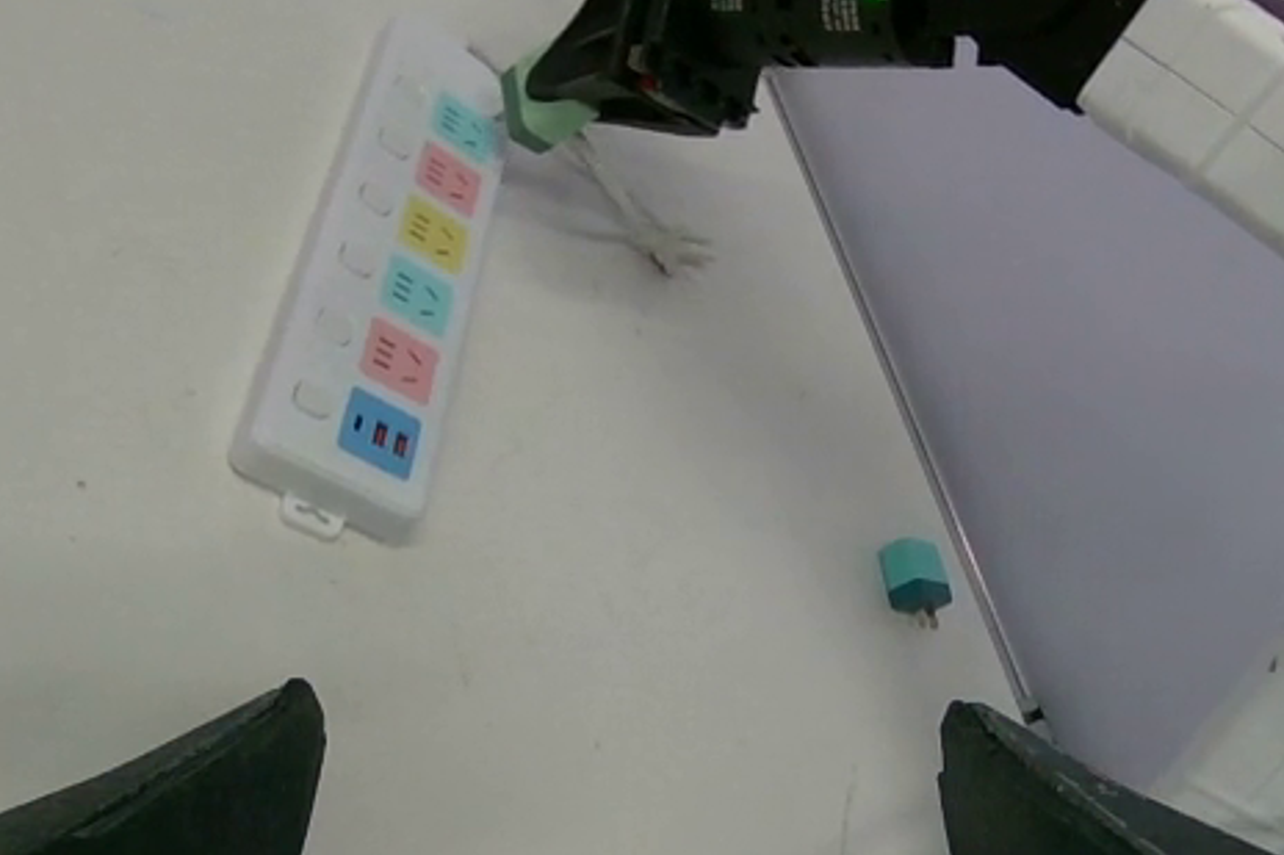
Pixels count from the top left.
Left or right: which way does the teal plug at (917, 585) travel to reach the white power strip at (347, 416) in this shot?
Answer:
left
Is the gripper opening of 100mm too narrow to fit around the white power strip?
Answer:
nope
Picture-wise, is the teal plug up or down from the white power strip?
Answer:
down
